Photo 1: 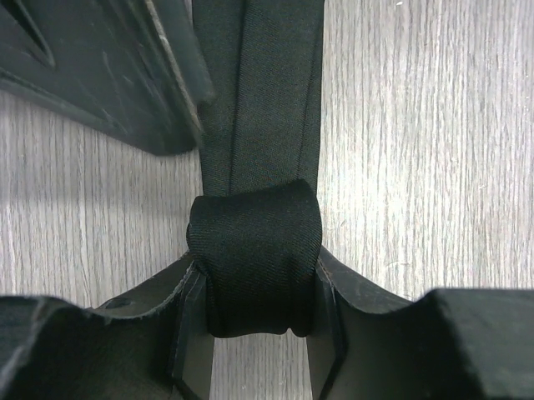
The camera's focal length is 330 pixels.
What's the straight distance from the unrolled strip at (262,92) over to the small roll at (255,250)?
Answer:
About 7.5 cm apart.
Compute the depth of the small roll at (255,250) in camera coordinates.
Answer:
Estimated at 11.5 cm.
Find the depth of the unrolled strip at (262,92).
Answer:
Somewhere near 14.9 cm.
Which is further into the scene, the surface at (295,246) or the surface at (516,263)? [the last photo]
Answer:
The more distant is the surface at (516,263).
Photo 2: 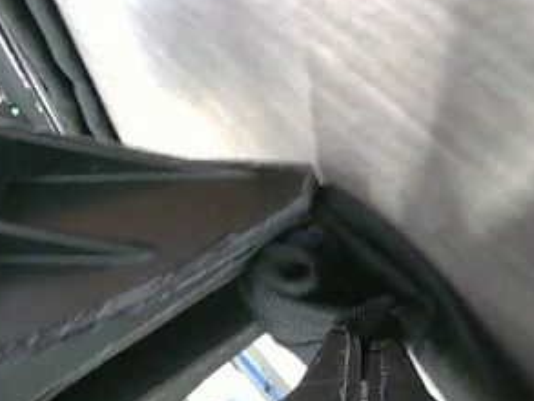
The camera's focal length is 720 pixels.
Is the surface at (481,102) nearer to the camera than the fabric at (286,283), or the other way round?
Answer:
I'd say the surface at (481,102).
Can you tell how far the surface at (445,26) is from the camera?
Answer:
The camera is 9.2 cm from the surface at (445,26).
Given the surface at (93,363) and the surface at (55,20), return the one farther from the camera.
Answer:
Farther: the surface at (55,20)
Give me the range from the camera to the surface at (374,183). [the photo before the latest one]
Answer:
I'd say 15.1 cm.
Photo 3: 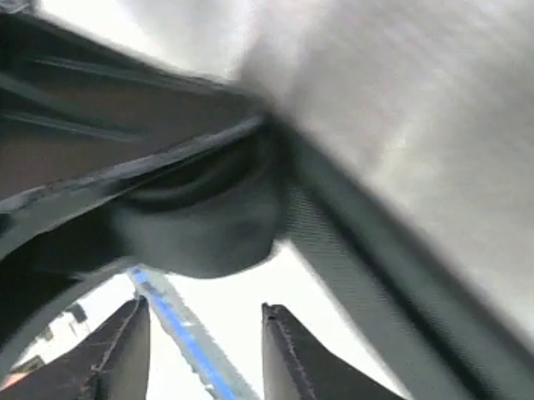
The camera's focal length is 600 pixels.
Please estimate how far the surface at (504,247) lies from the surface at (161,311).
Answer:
roughly 33.4 cm
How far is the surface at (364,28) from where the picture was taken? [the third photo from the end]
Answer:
That's 14.9 cm.
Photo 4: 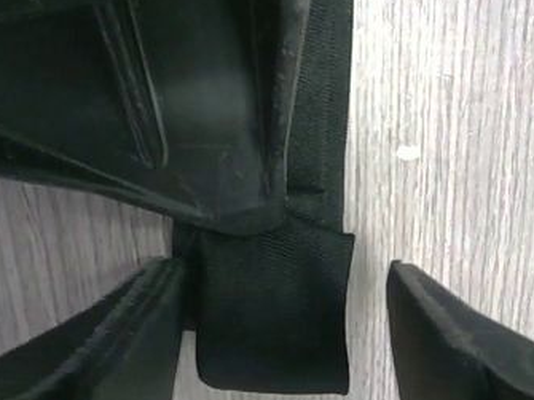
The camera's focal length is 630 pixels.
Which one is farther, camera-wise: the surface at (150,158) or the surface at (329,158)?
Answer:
Farther: the surface at (329,158)
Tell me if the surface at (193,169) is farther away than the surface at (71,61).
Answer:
Yep.
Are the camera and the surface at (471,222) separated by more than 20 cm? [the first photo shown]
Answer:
Nope.
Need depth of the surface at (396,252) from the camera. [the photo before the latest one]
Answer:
Looks like 16.5 cm.
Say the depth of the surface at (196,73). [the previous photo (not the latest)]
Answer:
About 20.8 cm.
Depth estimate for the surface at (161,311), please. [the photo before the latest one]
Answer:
Depth: 43.2 cm.
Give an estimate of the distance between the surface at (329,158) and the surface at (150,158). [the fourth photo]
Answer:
Best guess: 5.4 cm.
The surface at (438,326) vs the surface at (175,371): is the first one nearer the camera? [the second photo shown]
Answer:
Yep.
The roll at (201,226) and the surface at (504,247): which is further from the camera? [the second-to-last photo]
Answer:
The roll at (201,226) sits farther back.
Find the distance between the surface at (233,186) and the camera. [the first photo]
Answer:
About 15.1 cm.
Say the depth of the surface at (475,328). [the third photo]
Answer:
Around 15.4 cm.
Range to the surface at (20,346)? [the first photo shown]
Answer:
3.1 cm or so.
